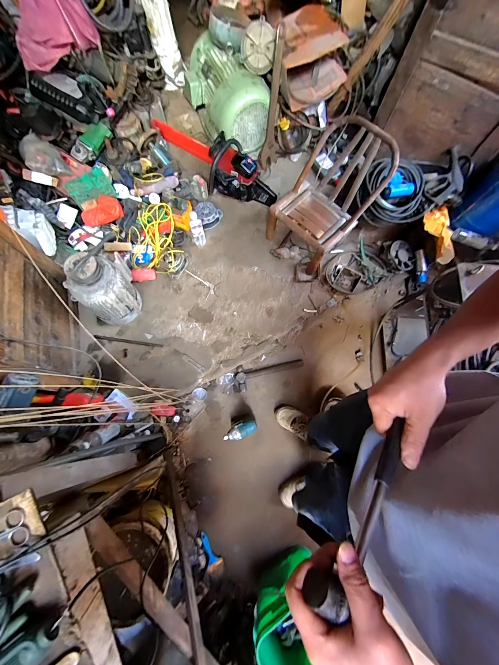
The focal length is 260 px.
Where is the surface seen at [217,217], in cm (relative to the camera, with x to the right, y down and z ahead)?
(-15.9, -56.6, 129.2)

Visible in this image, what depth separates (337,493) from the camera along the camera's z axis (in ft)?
1.601

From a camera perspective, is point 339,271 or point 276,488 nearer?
point 276,488

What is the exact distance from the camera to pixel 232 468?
1.208 meters

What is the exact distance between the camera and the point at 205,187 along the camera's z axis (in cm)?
128.0

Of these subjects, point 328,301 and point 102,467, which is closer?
point 102,467

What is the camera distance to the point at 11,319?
0.815m

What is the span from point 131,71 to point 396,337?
1595 millimetres

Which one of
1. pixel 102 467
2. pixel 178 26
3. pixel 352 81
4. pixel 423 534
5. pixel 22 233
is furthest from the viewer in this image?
pixel 178 26

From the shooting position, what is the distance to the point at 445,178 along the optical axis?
107.8 cm

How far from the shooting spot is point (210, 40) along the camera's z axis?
1021 mm

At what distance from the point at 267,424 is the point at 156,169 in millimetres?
1334

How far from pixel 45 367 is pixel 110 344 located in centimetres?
28.6

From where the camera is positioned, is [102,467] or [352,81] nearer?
[102,467]

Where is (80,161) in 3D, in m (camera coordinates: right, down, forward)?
(-0.689, -0.698, 1.071)

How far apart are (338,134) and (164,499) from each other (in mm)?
1826

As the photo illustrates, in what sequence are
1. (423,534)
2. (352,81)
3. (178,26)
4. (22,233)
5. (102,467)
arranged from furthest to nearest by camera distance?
(178,26) → (352,81) → (22,233) → (102,467) → (423,534)

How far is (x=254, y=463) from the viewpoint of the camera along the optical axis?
1.226m

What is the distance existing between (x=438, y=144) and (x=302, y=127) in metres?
0.563

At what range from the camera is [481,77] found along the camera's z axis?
807 mm

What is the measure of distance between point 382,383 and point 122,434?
1.101 metres

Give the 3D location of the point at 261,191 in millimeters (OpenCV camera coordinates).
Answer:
(61, -701, 1303)

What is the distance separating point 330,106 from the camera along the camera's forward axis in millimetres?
1186
